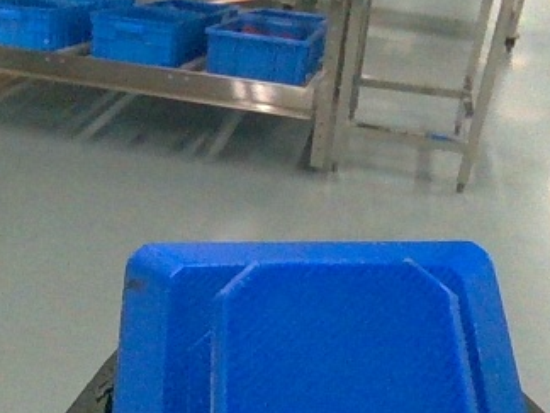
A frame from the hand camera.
Query: In terms of distance to the camera, which is greater: pixel <294, 281> or pixel <286, 50>? Tell me briefly.
Result: Pixel <286, 50> sits farther back.
Query: Estimate the distance from the camera to pixel <236, 305>. Answer in mm. Roughly is fine. Tell me briefly.
Result: It's 73 mm away.
Query: In the actual world, pixel <236, 305> is how far from pixel <465, 376> in mm? Roughly is fine. Tell me briefly.
Result: Approximately 25 mm.
Query: Depth estimate for pixel <158, 284>, please. Answer in mm. Roughly is fine. Tell me briefly.
Result: Its depth is about 75 mm.
Query: From pixel <335, 34>, how far is pixel <286, 50> in mm? Roughly is fine. Tell me briefly.
Result: Estimated: 167 mm.
Query: Which is farther away in this picture, pixel <465, 376> or pixel <335, 34>? Tell me briefly.
Result: Pixel <335, 34>, I'd say.
Query: What's the camera depth reading for pixel <279, 252> in mm? Roughly is fine. Tell me briefly.
Result: Roughly 79 mm.
